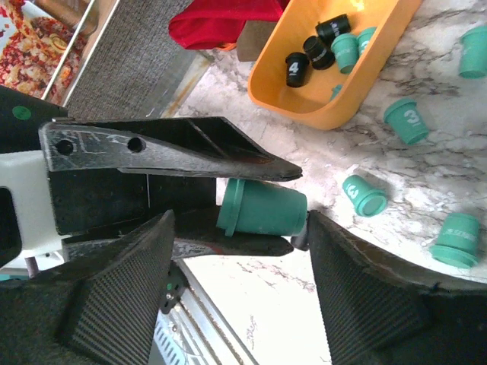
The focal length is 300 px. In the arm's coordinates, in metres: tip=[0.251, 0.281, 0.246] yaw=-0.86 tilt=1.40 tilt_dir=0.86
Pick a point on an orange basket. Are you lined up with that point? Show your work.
Orange basket: pixel (307, 104)
Spot straight below the gripper: (233, 220)
Offset right in the image: about -0.050 m, ignoring height (the point only appears right of the landing spot because of the viewpoint)
Offset up in the image: about 0.245 m
Image right, in the arm's axes = (cos(yaw), sin(yaw)) = (cos(-0.86), sin(-0.86)) = (0.652, -0.758)
Image up, in the arm's axes = (-sin(yaw), cos(yaw)) = (0.758, 0.652)
Move = offset right * image right + offset up * image up = -0.050 * (0.652, -0.758) + 0.245 * (0.758, 0.652) = (0.153, 0.198) m
New position = tip + move = (0.251, 0.281) + (0.153, 0.198) = (0.404, 0.479) m
Length of the move = sqrt(0.153^2 + 0.198^2) = 0.250 m
Lined up (within 0.02 m)? 0.250 >= 0.02, so no
